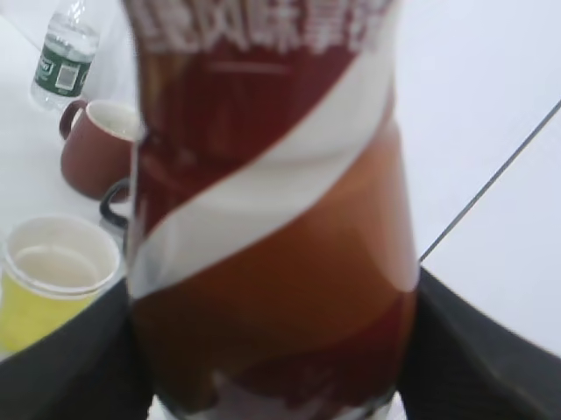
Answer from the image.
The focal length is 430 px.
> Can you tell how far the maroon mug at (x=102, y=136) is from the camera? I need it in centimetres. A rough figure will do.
Somewhere near 43cm.
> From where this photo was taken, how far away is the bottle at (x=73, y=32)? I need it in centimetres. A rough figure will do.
It's 51cm away.
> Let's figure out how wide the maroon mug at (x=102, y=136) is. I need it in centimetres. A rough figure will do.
Something like 7cm.
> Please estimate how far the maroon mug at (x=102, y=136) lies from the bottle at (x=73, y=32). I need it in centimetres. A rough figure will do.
Roughly 17cm.
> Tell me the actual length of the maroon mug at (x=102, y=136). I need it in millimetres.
I'd put the maroon mug at (x=102, y=136) at 104mm.
